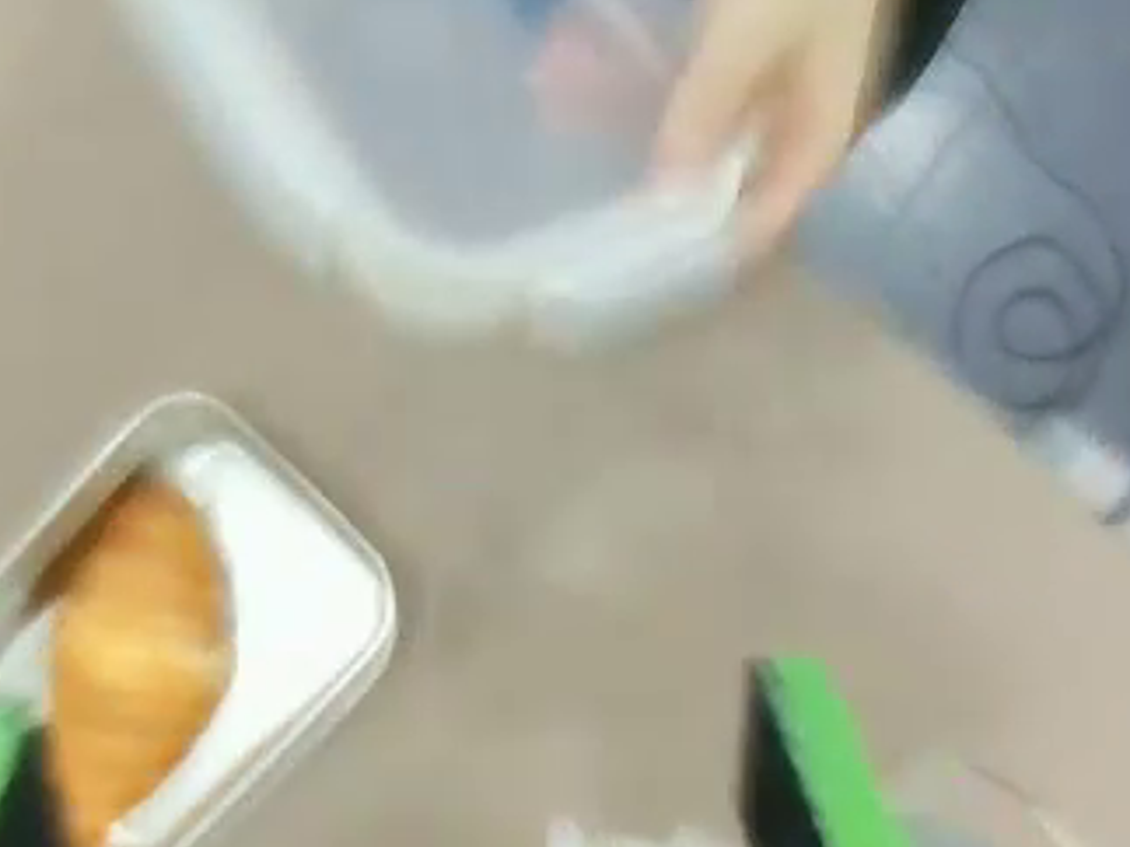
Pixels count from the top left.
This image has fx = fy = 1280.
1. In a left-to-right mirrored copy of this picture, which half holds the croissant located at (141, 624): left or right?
right
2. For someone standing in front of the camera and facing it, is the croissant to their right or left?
right
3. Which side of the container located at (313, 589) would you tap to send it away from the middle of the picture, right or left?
right
